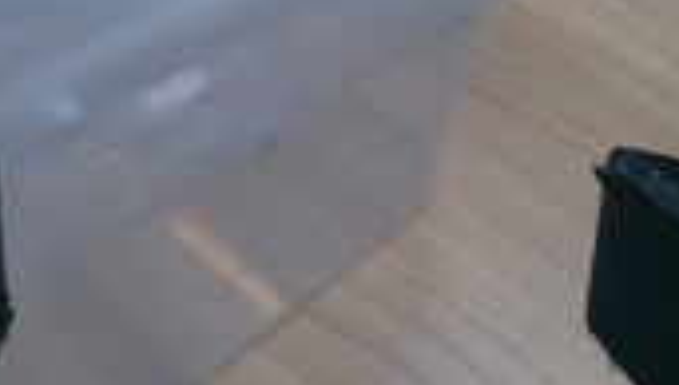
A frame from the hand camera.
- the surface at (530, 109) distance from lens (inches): 11.7
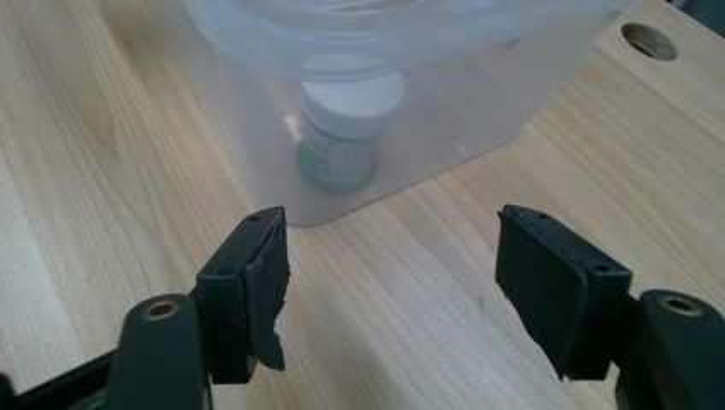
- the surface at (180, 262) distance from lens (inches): 6.0
